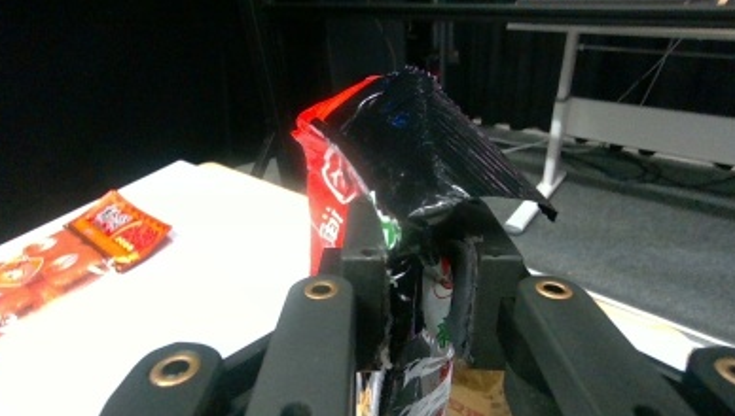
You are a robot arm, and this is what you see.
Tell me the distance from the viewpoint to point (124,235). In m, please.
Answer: About 0.571 metres from the camera.
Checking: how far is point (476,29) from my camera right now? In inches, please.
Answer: Around 79.8 inches.
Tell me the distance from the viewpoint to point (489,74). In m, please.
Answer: It's about 2.115 metres away.
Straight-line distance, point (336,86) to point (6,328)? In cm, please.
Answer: Straight line: 136.5 centimetres.
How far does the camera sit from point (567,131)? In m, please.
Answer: About 1.594 metres.
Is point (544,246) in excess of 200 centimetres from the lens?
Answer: No.
